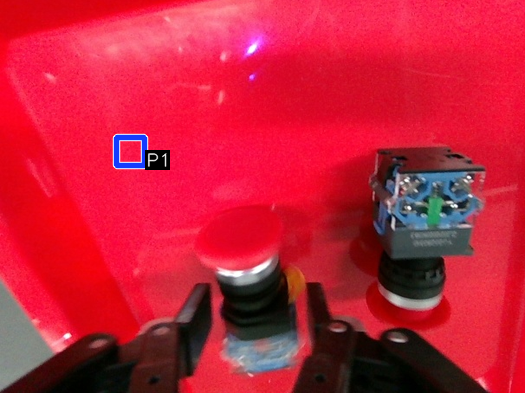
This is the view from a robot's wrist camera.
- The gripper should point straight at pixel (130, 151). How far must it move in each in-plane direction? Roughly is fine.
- left 0.05 m and up 0.08 m
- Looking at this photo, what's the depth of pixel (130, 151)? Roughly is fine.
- 0.15 m
